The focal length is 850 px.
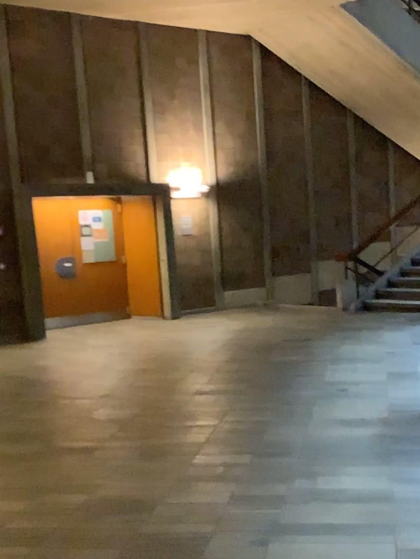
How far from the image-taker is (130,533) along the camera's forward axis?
4.23 m

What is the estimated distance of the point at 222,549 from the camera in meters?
3.94

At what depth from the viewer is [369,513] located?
14.0 ft

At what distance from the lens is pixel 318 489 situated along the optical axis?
471 centimetres
